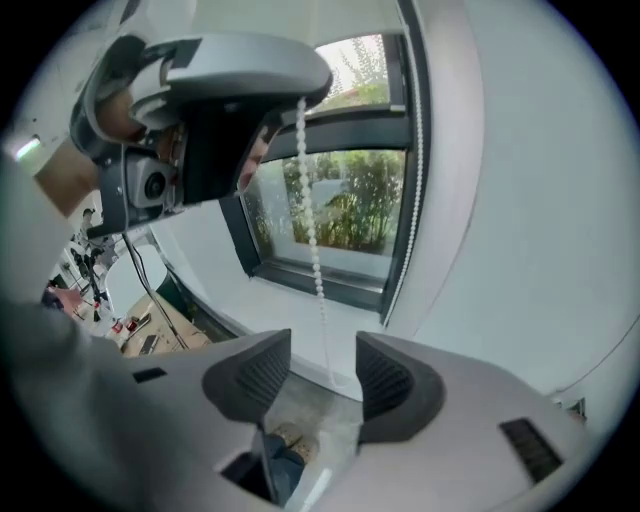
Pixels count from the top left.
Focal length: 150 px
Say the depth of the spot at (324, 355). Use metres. 0.486 metres
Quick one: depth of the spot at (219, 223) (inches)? 24.2 inches
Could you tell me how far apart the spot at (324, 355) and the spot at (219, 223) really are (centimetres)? 71.5 centimetres
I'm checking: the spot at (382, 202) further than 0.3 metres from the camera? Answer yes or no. yes
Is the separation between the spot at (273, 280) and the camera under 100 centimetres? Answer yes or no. yes
